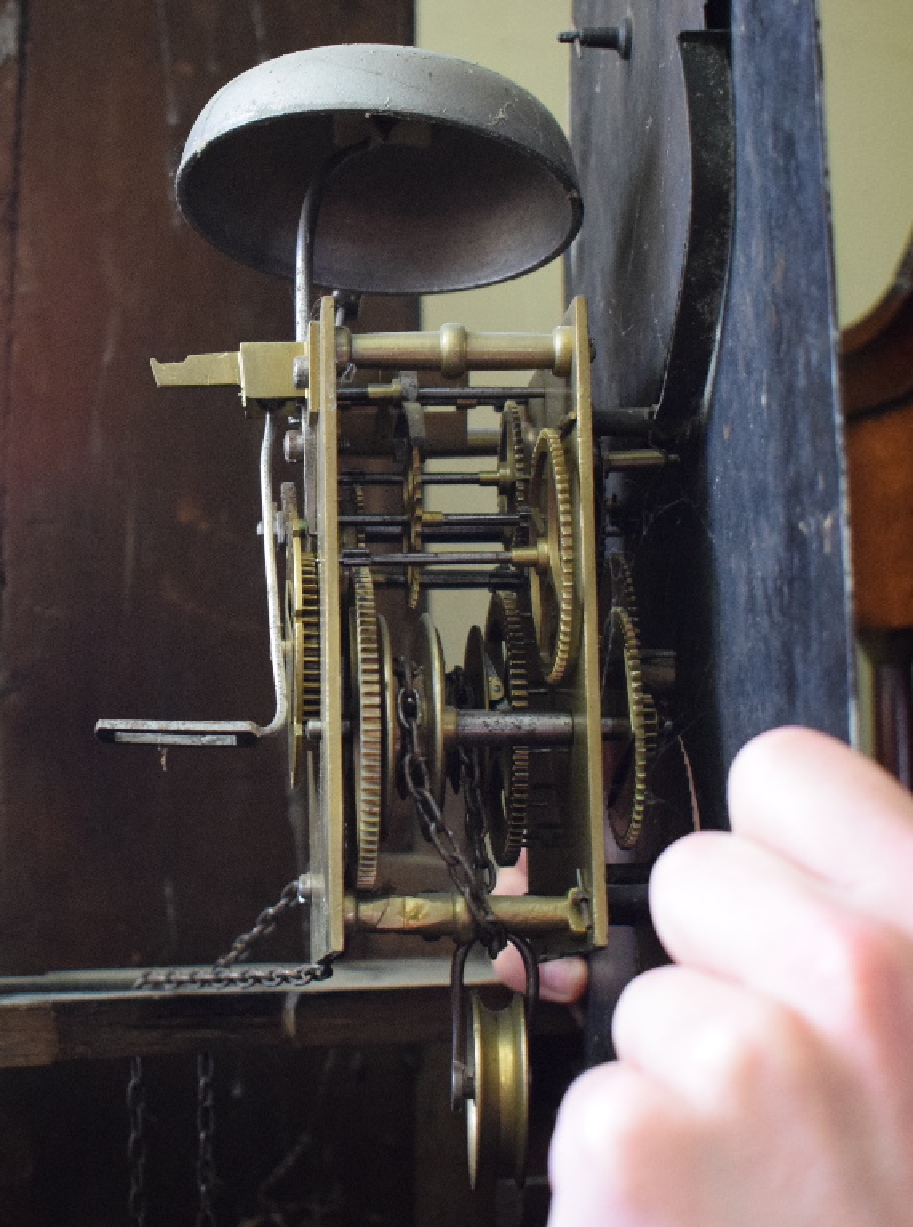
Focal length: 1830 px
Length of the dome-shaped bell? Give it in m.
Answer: 0.122 m
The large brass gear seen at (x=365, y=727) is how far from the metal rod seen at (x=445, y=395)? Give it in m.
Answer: 0.101 m
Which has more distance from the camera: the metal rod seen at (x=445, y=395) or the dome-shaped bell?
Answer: the dome-shaped bell
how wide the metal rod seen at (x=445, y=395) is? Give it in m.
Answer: 0.004 m
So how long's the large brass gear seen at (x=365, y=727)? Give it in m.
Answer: 0.080 m
